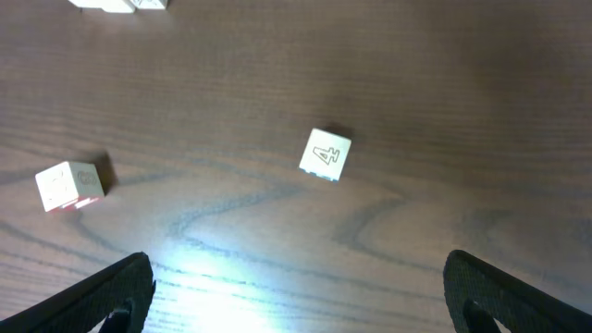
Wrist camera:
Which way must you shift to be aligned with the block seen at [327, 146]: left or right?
right
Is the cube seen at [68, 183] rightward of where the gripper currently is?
no
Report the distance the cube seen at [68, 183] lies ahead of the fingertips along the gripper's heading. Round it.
13 cm
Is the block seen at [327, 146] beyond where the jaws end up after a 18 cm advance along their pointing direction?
no
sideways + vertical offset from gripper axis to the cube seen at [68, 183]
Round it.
left by 17 cm, then down by 4 cm
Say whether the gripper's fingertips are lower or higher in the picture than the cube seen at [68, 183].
lower
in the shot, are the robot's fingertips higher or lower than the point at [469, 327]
higher
